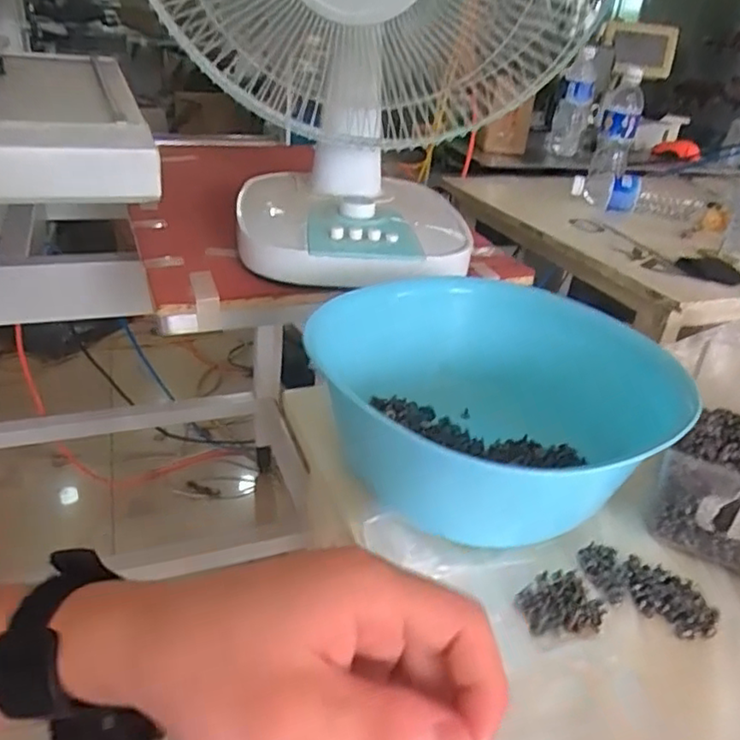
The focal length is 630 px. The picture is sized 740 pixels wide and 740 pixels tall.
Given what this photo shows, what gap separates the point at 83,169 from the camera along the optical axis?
464mm

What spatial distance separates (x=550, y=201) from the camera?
110.2 centimetres

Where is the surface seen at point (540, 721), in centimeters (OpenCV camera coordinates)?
(7.7, 15.9, 28.7)

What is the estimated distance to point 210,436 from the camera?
1.649m

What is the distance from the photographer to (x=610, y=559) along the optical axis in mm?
372

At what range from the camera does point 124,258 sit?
793mm

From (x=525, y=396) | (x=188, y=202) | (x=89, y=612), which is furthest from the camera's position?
(x=188, y=202)

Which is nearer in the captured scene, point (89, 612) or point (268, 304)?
point (89, 612)

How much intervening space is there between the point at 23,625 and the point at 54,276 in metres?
0.632

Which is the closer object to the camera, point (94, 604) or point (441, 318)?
point (94, 604)

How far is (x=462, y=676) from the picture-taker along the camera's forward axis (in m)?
0.208

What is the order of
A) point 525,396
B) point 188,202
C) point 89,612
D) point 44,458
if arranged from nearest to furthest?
point 89,612 < point 525,396 < point 188,202 < point 44,458

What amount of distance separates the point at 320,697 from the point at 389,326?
320 mm

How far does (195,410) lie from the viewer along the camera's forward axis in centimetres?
146.0

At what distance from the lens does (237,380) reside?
6.225 feet

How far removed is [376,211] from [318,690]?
521 millimetres

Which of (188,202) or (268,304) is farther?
(188,202)

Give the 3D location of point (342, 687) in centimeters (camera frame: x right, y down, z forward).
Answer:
(-0.9, 10.2, 20.3)

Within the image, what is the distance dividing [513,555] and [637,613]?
0.071 metres

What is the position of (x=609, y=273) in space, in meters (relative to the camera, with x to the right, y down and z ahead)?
(0.319, -0.129, 0.843)

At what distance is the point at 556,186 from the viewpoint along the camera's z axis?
112.9cm

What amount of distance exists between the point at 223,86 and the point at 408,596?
506 mm

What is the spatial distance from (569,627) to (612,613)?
2.8 centimetres
